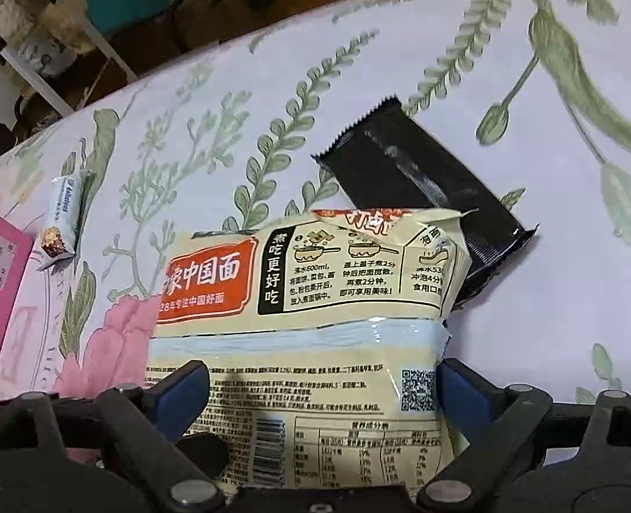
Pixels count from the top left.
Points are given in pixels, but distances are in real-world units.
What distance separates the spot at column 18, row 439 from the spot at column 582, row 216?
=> About 215 millimetres
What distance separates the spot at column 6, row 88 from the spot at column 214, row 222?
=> About 2058 millimetres
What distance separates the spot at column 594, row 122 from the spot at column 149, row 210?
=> About 296 millimetres
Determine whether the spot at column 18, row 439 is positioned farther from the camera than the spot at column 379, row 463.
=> No
